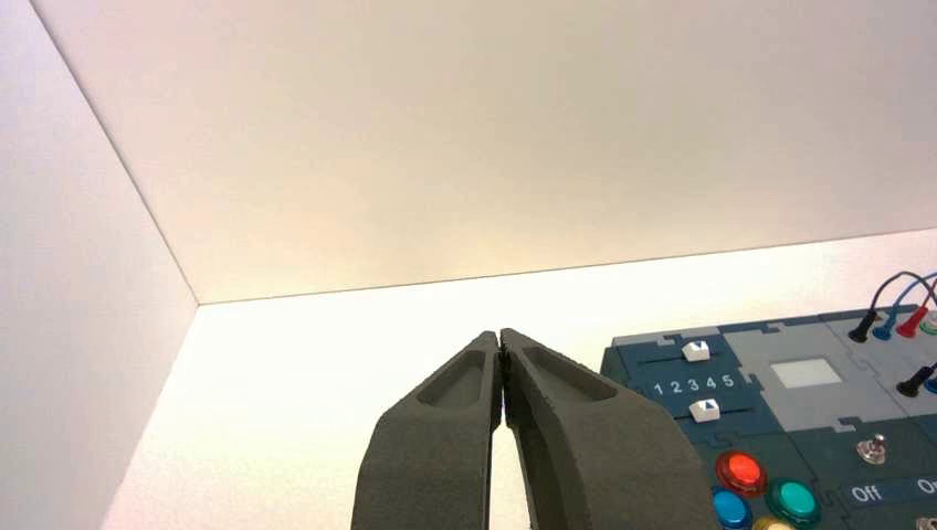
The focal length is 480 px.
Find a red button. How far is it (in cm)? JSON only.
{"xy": [739, 472], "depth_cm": 33.5}
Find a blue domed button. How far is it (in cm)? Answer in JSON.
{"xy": [733, 510], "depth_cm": 31.5}
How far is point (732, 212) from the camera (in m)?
0.615
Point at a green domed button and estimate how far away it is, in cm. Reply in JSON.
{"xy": [791, 502], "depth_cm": 31.6}
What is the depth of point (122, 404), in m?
0.462
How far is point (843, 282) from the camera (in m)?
0.604
